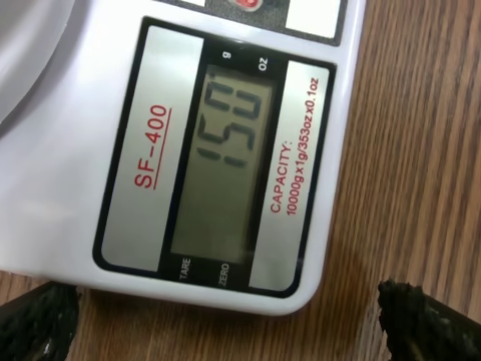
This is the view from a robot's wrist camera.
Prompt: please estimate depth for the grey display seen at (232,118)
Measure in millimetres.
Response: 89 millimetres

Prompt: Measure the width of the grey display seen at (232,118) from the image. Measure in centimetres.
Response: 1.9 centimetres

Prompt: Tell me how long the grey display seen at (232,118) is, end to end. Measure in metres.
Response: 0.051 metres

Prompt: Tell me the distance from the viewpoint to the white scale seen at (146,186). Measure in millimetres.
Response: 86 millimetres

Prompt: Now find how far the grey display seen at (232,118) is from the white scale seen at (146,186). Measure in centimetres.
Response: 2.9 centimetres

